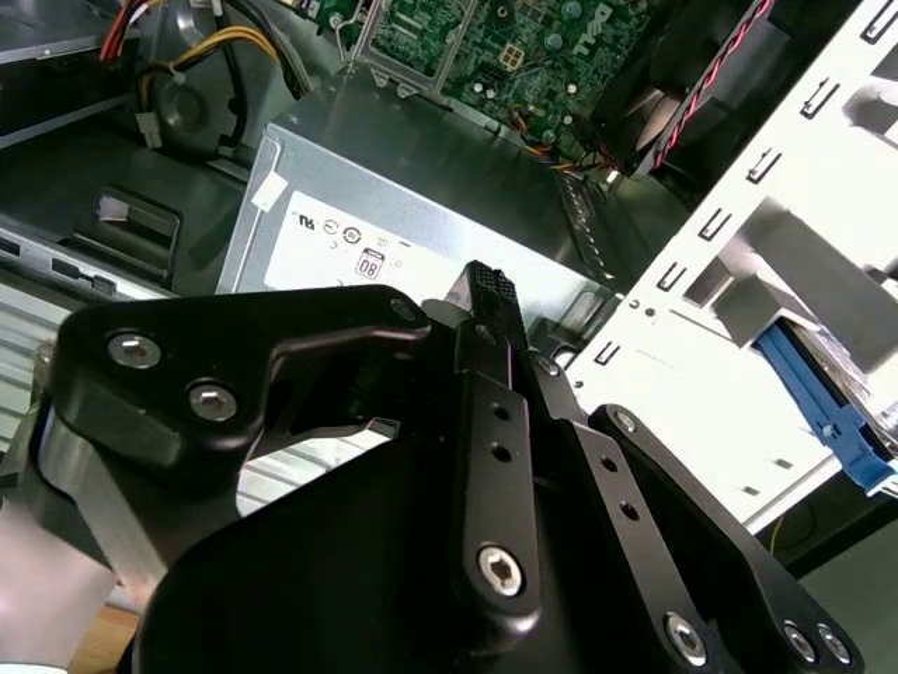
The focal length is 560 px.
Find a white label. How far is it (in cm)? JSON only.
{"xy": [272, 186], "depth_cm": 19.8}
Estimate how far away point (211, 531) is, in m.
0.067
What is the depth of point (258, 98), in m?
0.326
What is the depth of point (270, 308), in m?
0.096
